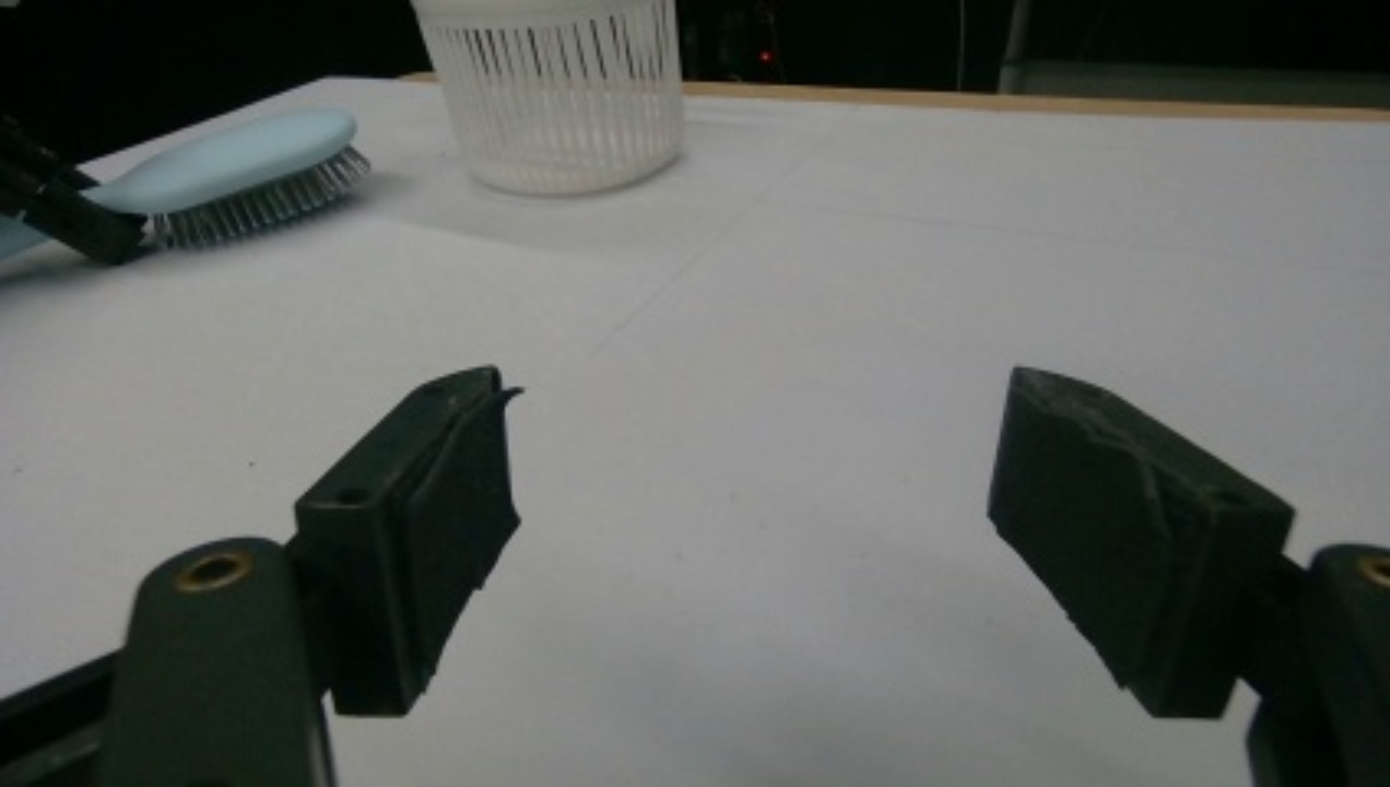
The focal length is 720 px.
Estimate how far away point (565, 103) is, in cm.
32.9
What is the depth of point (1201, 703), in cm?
7.2
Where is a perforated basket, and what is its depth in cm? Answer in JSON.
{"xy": [558, 70], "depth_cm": 31.9}
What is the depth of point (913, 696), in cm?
14.1
